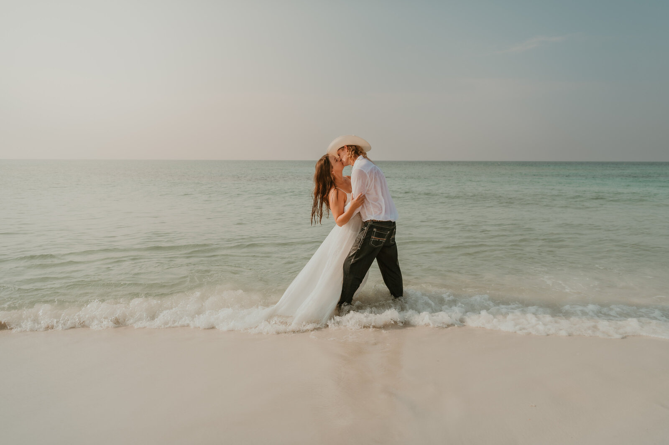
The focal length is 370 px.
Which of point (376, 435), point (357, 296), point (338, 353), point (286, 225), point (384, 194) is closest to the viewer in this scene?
point (376, 435)

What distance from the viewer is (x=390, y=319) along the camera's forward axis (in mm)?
4426

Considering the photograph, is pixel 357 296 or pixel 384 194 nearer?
pixel 384 194

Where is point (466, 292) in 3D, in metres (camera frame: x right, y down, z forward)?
(2.00, 1.05, 5.57)

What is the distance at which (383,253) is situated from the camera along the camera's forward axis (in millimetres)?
4586

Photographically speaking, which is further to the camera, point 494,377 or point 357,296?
point 357,296

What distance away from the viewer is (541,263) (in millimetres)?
7023

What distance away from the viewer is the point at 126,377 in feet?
10.5

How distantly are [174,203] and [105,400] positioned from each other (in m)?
14.6

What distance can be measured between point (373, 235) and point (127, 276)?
4411mm

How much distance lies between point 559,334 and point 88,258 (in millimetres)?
7817

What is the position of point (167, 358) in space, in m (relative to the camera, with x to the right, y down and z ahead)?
(-1.61, 1.32, 3.56)

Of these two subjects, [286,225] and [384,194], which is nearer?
[384,194]

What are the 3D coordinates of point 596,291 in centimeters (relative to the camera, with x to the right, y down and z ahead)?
(393, 103, 555)

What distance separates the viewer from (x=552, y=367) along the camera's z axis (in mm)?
3293

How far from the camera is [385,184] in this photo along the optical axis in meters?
4.42

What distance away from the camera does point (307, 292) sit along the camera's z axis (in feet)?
14.9

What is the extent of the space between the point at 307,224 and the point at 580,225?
25.9ft

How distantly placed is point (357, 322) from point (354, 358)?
0.83 m

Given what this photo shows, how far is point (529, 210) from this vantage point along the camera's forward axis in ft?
45.6

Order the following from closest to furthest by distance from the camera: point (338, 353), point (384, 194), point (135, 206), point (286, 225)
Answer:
point (338, 353)
point (384, 194)
point (286, 225)
point (135, 206)

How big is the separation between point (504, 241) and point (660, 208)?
10865 millimetres

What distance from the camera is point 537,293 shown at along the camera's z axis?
5461 millimetres
